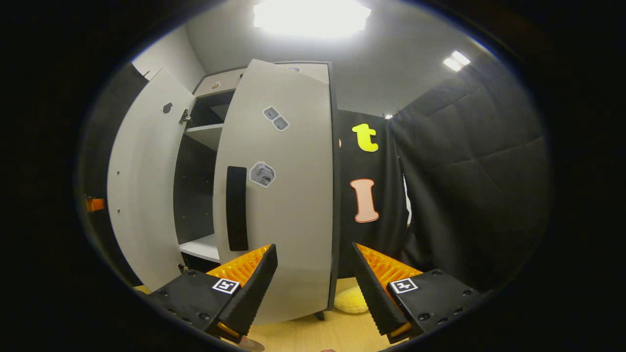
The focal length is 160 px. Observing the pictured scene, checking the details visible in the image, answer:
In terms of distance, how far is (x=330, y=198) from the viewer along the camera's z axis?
35.6cm

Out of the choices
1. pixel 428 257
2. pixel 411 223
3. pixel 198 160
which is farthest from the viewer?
pixel 411 223

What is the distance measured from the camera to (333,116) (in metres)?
0.384

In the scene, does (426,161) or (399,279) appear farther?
(426,161)

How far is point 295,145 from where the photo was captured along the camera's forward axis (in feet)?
1.158

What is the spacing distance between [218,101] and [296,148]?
469 millimetres

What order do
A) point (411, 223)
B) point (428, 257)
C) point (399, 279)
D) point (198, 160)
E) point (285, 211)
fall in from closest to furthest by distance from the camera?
point (399, 279), point (285, 211), point (198, 160), point (428, 257), point (411, 223)

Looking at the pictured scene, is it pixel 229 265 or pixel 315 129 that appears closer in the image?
pixel 229 265

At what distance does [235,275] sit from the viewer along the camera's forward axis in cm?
8.0

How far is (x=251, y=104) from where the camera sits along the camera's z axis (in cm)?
33.3

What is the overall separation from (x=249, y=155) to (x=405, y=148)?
98.7cm

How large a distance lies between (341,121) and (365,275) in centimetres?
111.5

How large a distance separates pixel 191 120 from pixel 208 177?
31.1 cm

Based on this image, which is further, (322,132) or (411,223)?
(411,223)

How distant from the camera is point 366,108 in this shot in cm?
124.9

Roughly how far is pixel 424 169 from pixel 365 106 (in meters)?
0.875

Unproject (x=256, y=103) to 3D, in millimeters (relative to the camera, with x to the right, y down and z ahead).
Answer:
(-145, -221, 338)

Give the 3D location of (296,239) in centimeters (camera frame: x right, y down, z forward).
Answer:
(-3.8, 15.4, 32.6)

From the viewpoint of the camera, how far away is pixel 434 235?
0.620 m

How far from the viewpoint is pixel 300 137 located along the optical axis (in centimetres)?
35.8

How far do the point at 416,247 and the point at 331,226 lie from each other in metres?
0.844

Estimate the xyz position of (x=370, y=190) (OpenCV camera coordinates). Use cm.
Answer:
(36.2, 7.7, 93.2)

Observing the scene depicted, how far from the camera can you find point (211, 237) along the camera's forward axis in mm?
525
